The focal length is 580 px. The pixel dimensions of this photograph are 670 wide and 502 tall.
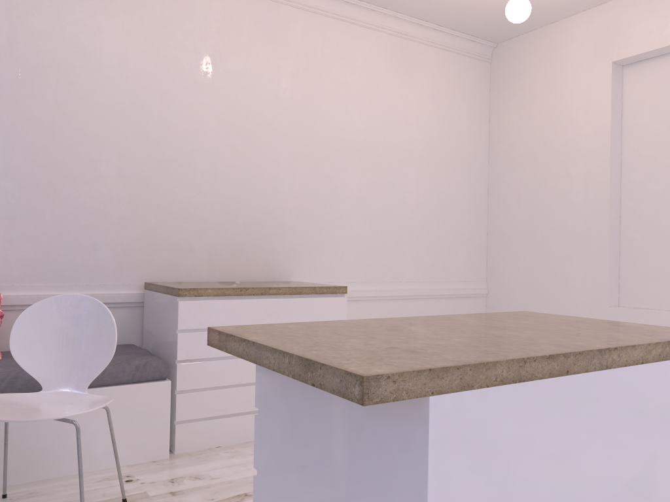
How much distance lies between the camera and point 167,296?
122 inches

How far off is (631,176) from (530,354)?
3658mm

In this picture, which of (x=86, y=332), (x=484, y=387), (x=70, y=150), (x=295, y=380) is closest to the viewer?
(x=484, y=387)

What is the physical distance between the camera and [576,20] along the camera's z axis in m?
4.47

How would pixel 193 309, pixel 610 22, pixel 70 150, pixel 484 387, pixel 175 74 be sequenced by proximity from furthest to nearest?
pixel 610 22 > pixel 175 74 > pixel 70 150 > pixel 193 309 > pixel 484 387

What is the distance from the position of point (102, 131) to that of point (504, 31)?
3.32 metres

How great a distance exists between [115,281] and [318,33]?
2.26 m

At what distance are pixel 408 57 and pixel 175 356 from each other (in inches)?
120

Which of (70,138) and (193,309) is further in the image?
(70,138)

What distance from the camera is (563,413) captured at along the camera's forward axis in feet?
3.69

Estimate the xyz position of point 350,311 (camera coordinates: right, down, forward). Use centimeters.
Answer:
(12, 46, 437)

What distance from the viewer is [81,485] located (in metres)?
1.97

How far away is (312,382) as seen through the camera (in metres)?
0.99

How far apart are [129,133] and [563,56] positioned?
10.9 feet

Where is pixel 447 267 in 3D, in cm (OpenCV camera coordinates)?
(96, 14, 491)

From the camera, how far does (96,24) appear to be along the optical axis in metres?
3.39

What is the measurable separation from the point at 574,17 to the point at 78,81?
361cm

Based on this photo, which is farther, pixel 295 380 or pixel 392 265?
pixel 392 265

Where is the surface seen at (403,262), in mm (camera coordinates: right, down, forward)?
(548, 92, 4651)

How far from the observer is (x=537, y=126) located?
4.75m

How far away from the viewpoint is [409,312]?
4682 millimetres

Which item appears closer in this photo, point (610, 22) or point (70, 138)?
point (70, 138)

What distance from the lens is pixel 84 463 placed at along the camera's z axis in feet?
8.76
